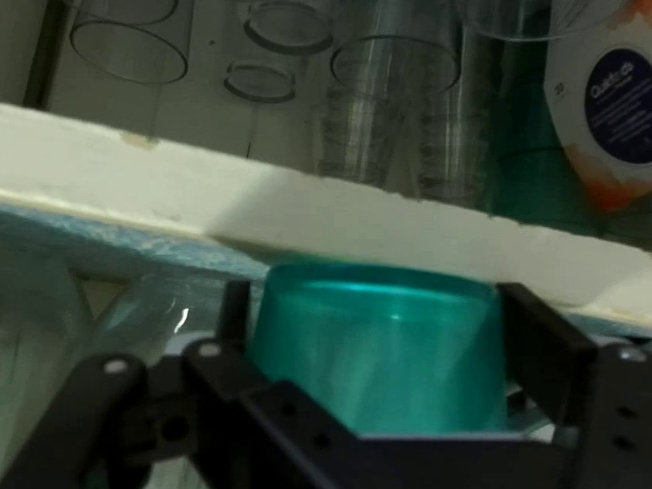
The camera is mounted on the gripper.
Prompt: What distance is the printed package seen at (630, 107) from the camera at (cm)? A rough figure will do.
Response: 33

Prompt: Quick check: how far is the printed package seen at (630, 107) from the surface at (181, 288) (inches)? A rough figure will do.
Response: 10

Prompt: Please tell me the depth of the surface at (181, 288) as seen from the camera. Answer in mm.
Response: 227

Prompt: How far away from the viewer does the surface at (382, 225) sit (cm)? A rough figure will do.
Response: 16

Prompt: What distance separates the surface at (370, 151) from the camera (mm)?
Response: 450

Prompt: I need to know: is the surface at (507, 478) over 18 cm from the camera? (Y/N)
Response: N

